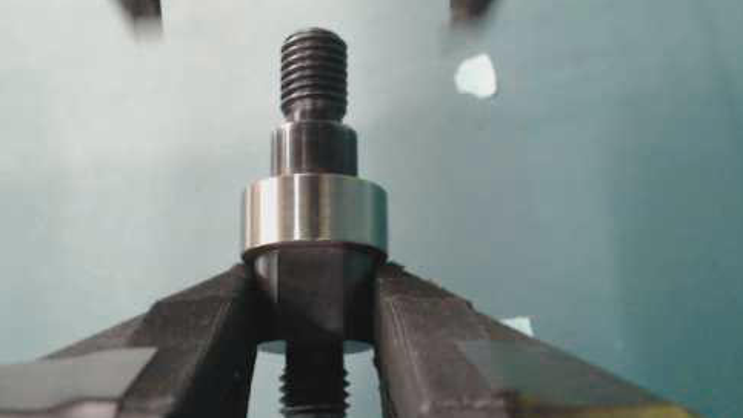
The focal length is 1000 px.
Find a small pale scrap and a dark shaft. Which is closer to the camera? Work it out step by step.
Small pale scrap: pixel (476, 76), depth ~ 28.4 cm
Dark shaft: pixel (313, 126), depth ~ 15.9 cm
Comparison: 15.9 < 28.4
Closer: dark shaft
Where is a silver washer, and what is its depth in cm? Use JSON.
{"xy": [313, 212], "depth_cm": 15.4}
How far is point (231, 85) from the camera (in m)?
0.30
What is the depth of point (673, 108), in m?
0.27
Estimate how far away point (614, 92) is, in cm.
27.3
